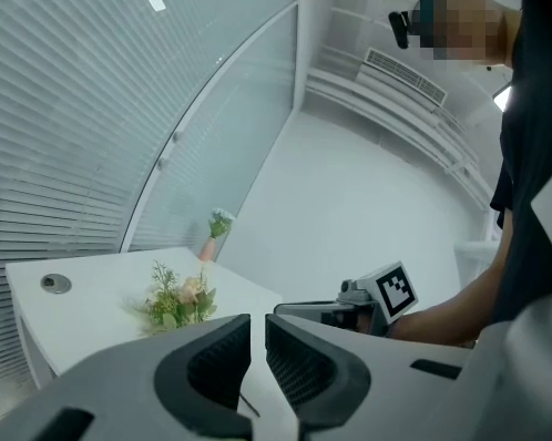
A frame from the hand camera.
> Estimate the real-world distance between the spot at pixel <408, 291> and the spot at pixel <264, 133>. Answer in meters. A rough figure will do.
1.40 m
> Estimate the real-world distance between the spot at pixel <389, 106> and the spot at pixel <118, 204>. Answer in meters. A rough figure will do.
2.27 m
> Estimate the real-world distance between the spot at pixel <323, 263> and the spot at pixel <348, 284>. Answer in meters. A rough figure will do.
1.41 m
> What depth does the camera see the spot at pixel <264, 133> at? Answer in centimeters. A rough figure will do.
130 cm
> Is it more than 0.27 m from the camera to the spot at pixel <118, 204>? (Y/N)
Y
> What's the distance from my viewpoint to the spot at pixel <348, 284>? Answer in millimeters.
256 mm
